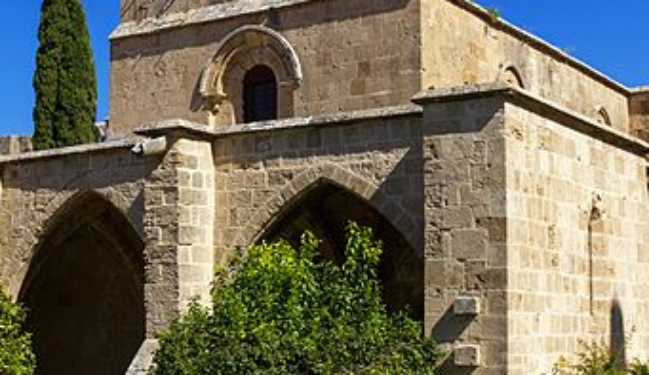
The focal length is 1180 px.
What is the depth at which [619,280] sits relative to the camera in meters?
16.6

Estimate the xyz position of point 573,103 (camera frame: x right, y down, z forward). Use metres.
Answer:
(4.85, -1.67, 24.12)

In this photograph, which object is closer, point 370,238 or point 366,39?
point 370,238

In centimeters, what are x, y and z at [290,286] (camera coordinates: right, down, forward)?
(-42, 118, 1435)

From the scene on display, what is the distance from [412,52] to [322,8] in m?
1.84

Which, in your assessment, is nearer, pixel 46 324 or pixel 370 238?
pixel 370 238

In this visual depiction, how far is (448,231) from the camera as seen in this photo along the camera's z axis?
45.6ft

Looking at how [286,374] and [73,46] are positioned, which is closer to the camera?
[286,374]

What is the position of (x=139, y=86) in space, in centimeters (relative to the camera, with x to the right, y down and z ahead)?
(-336, -184, 2139)

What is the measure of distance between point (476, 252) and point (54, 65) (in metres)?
18.0

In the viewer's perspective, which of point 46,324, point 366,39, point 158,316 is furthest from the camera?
point 46,324

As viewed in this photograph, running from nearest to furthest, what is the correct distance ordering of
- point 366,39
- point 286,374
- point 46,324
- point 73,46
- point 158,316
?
1. point 286,374
2. point 158,316
3. point 366,39
4. point 46,324
5. point 73,46

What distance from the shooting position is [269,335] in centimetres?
1363

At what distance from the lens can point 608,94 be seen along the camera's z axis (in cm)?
2568

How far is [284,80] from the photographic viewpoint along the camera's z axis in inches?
782

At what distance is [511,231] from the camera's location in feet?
44.4

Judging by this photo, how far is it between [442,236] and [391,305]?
5.99m

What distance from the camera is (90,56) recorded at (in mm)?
29875

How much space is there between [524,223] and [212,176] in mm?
4500

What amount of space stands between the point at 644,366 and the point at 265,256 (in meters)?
4.71

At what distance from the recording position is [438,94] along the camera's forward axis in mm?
13935

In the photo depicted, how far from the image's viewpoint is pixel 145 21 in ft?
70.3

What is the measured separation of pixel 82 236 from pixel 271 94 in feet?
15.4
